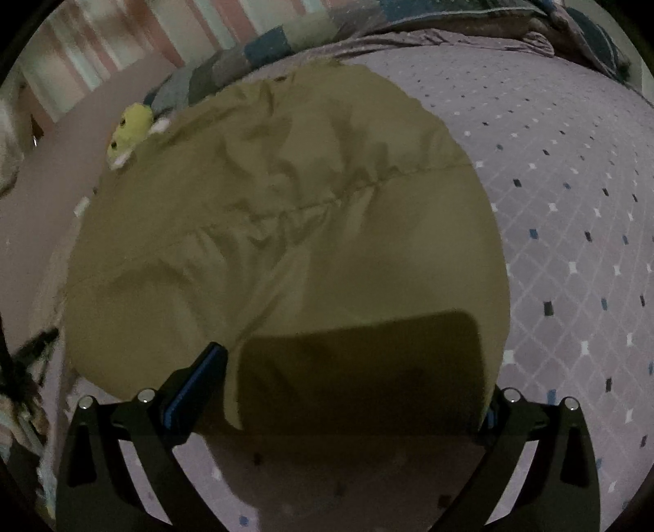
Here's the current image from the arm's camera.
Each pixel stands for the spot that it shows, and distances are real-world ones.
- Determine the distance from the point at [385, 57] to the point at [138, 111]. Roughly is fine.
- 98 centimetres
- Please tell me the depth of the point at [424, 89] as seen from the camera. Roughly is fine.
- 28 centimetres
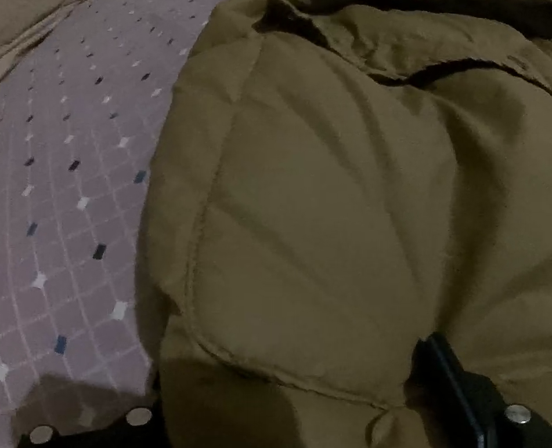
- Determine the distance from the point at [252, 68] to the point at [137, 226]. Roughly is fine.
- 9 centimetres
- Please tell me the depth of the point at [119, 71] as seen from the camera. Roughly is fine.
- 27 centimetres
